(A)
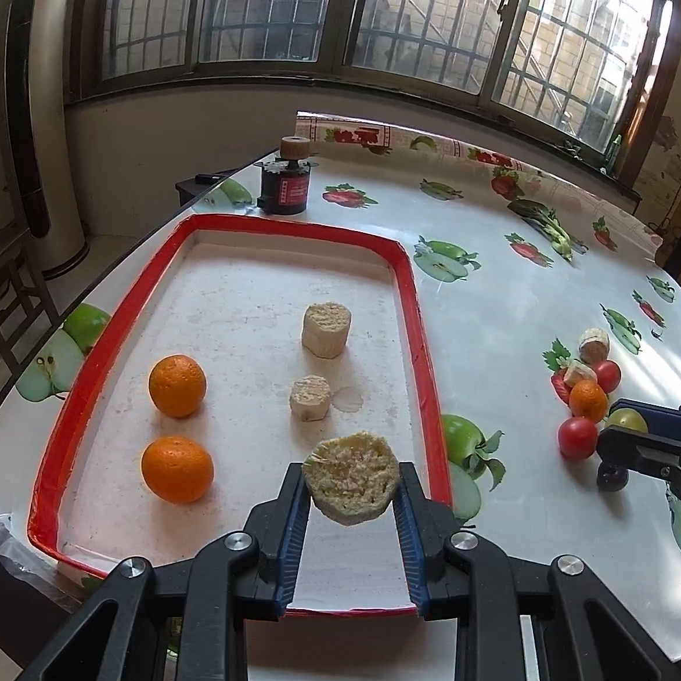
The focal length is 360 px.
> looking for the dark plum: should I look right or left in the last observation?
right
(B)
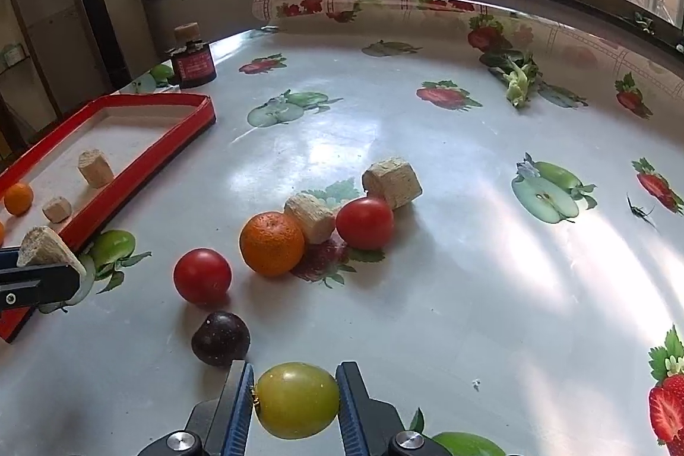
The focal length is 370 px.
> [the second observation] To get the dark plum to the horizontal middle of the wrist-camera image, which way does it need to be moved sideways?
right
